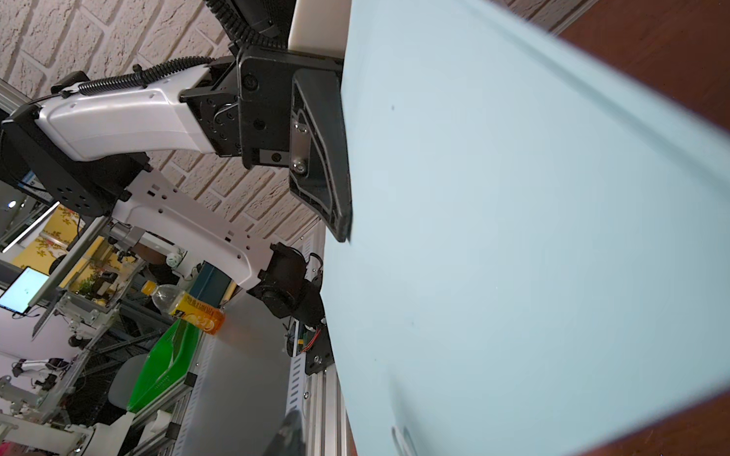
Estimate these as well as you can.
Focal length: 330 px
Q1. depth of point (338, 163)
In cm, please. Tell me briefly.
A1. 13.1 centimetres.

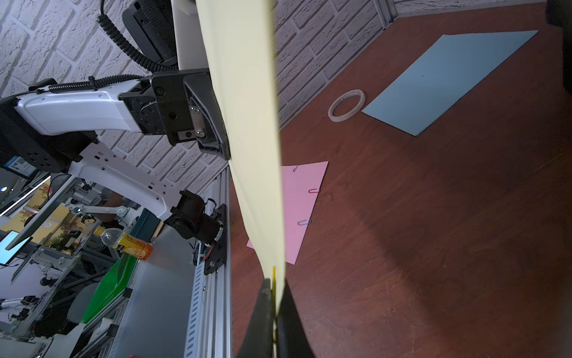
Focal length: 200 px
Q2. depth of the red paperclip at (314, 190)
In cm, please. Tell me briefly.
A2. 40.7 centimetres.

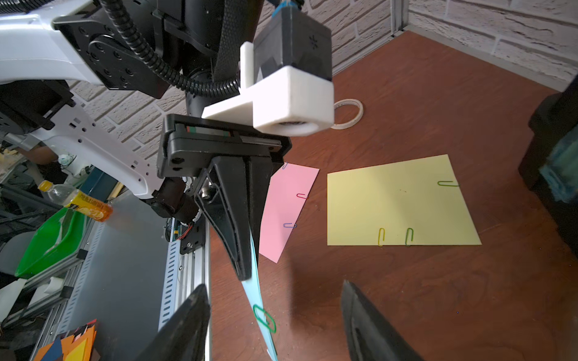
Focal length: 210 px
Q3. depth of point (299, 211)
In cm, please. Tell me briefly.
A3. 43.6 centimetres.

